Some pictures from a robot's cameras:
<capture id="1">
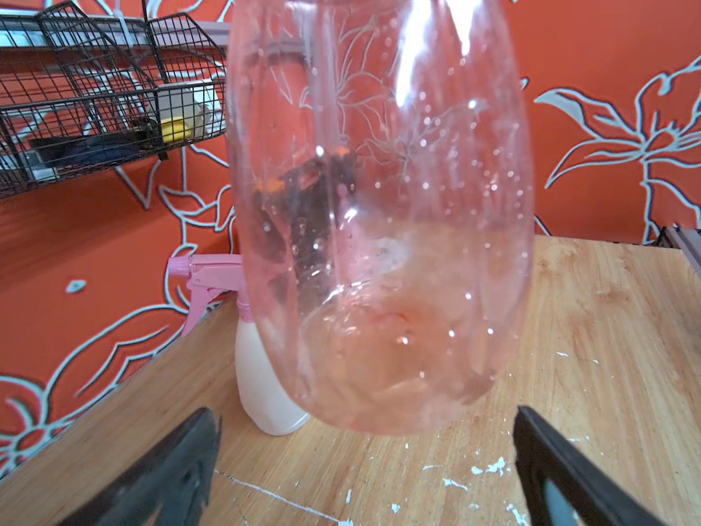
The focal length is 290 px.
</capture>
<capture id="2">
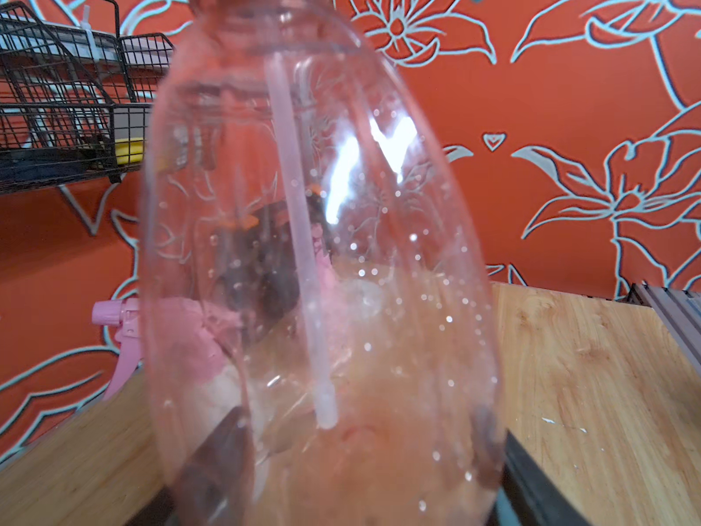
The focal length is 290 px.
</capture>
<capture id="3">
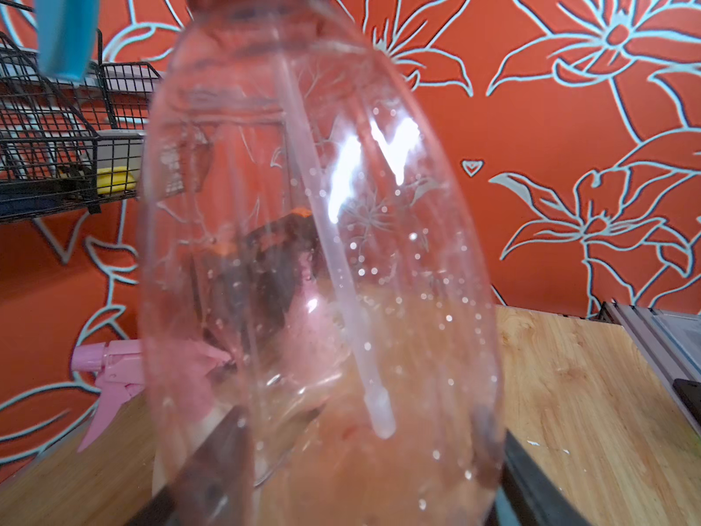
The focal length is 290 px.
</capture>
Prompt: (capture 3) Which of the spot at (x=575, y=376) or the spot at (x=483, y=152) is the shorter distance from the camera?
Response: spot at (x=575, y=376)

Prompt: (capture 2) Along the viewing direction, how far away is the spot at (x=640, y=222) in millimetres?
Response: 514

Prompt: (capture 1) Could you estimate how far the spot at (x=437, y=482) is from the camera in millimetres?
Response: 266

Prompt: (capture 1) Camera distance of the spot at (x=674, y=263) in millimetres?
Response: 440

